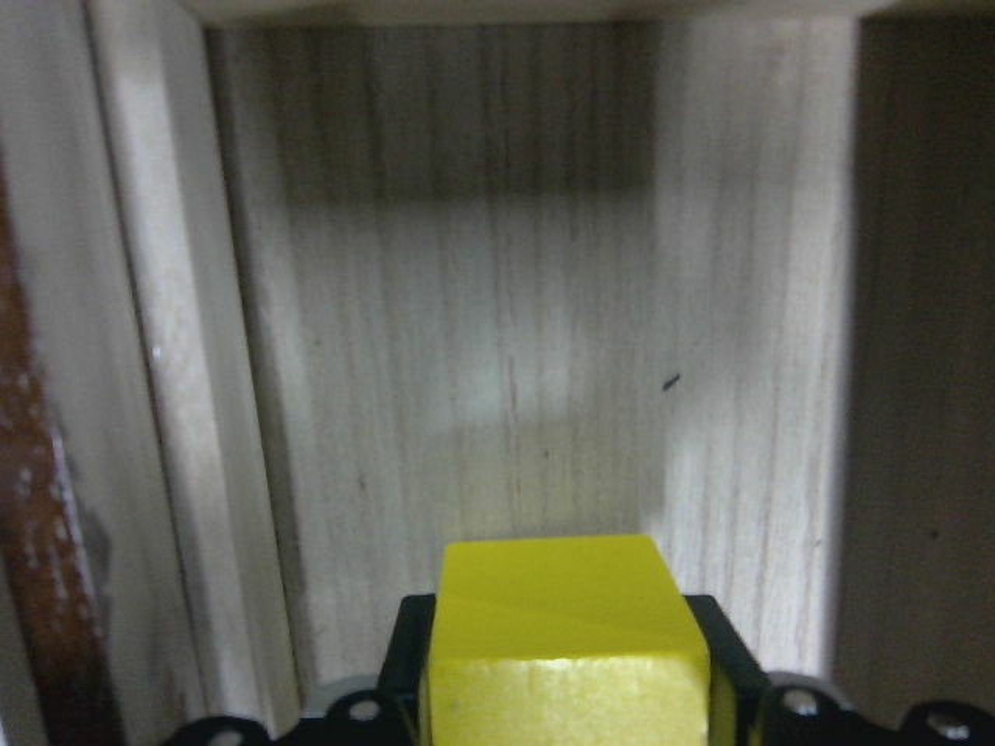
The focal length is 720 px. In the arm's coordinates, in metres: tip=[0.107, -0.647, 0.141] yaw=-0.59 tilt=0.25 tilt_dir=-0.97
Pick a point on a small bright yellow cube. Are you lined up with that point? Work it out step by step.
Small bright yellow cube: pixel (568, 644)
Going straight down, the gripper lands at: (536, 595)
Offset right in the image ≈ -0.008 m, ignoring height (the point only appears right of the landing spot because of the viewpoint)
Offset up in the image ≈ 0.017 m, ignoring height (the point only appears below the landing spot because of the viewpoint)
Image right, in the arm's axes = (cos(yaw), sin(yaw)) = (cos(-0.59), sin(-0.59)) = (0.831, -0.556)
Image up, in the arm's axes = (-sin(yaw), cos(yaw)) = (0.556, 0.831)
Move = offset right · image right + offset up · image up = -0.008 · (0.831, -0.556) + 0.017 · (0.556, 0.831) = (0.003, 0.019) m
New position = tip + move = (0.107, -0.647) + (0.003, 0.019) = (0.110, -0.628) m
Length of the move = √(0.003² + 0.019²) = 0.019 m
Lined up (within 0.02 m)? 0.019 < 0.02, so yes
